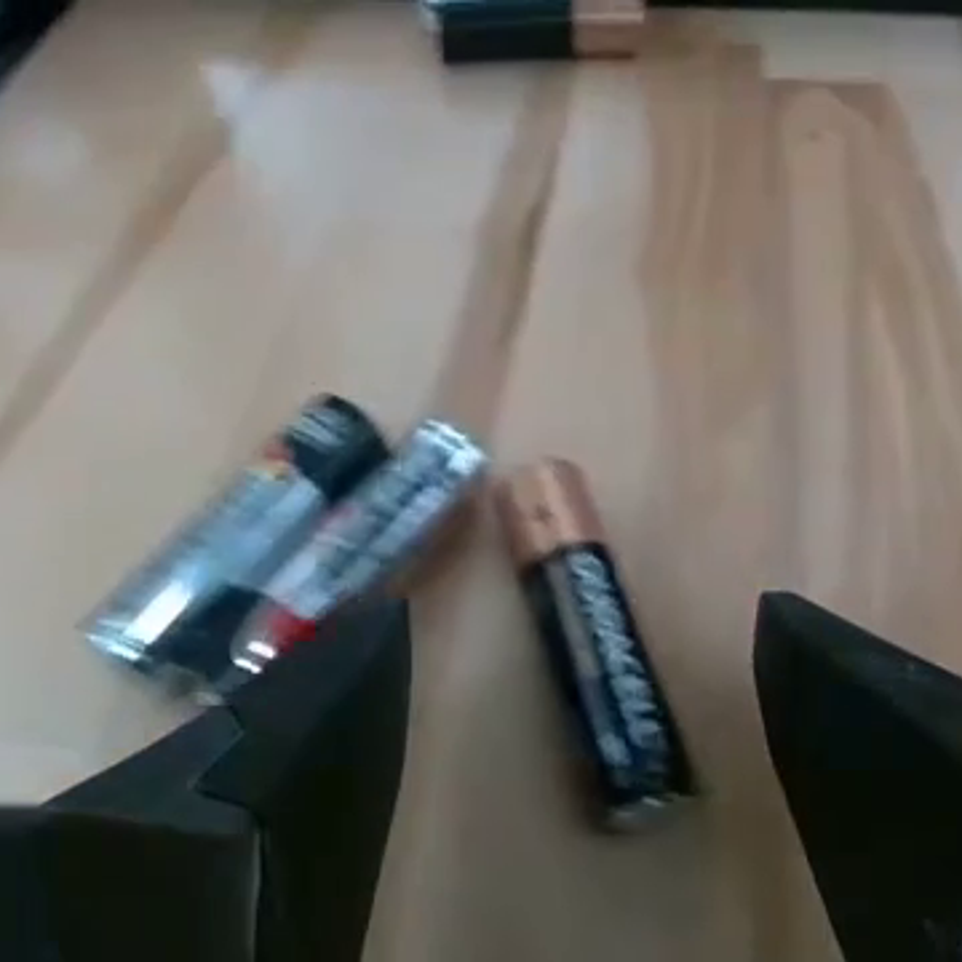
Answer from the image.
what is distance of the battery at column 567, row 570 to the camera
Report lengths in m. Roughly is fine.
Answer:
roughly 0.11 m
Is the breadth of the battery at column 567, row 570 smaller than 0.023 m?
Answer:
yep
